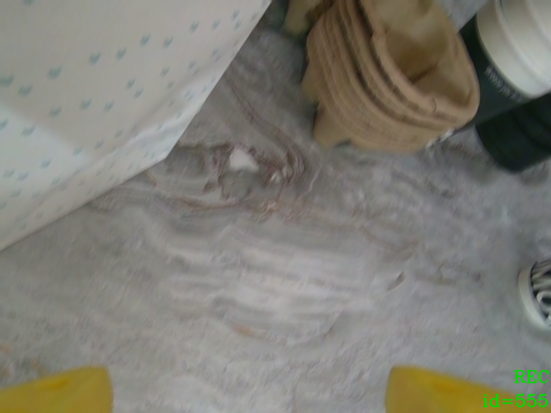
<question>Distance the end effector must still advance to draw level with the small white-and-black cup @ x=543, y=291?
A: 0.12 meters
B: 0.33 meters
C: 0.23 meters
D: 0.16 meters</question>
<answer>C</answer>
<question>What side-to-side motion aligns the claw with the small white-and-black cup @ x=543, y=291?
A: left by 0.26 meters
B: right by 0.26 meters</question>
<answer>B</answer>
